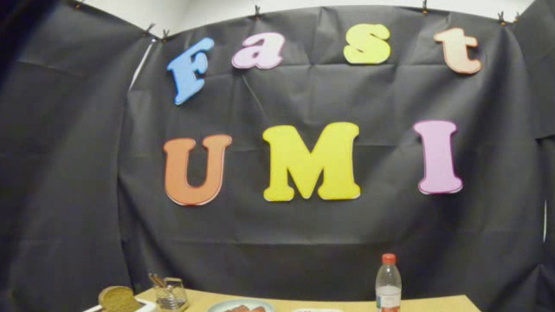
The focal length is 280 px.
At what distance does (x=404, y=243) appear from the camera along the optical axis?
85.5 cm

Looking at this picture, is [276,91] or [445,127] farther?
[276,91]

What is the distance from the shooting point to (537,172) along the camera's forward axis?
0.708 m

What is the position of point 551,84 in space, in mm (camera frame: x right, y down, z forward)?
(943, -395, 639)

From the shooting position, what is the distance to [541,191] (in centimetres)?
68.4

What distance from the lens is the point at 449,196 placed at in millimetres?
846

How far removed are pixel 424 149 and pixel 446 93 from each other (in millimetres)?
300

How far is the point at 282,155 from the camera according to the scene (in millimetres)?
1066

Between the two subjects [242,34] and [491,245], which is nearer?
[491,245]

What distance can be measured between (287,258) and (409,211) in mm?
487

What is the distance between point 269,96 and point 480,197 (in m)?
0.947

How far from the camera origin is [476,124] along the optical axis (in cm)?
85.1

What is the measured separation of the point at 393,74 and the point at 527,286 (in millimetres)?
1146

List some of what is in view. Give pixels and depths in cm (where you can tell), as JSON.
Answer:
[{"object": "red cap", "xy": [389, 259], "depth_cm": 54.3}, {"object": "small wire holder", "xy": [171, 294]}]

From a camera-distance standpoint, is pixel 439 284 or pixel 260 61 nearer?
pixel 439 284

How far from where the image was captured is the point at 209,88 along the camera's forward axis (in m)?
1.225

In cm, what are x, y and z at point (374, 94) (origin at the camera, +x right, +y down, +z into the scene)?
(35.7, -28.3, 102.9)

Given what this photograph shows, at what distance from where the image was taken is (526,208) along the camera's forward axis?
2.297 ft
